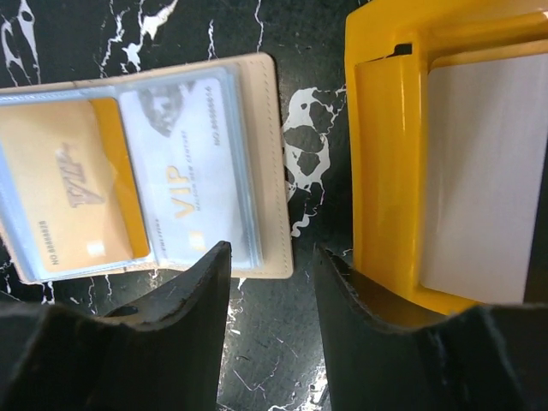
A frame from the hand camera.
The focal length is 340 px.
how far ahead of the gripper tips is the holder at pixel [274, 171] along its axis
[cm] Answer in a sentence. Depth-wise, along the approach, the holder at pixel [274, 171] lies in front of the fingers by 3.0 cm.
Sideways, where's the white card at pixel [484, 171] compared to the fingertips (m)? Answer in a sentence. I need to move sideways to line up with the white card at pixel [484, 171], and the move is 0.080 m to the right.
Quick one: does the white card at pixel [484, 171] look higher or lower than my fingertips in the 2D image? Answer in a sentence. The white card at pixel [484, 171] is higher in the 2D image.
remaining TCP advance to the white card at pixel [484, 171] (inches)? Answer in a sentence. The forward distance from the fingertips along the approach axis to the white card at pixel [484, 171] is 0.4 in.
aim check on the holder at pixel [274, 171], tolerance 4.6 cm Yes.
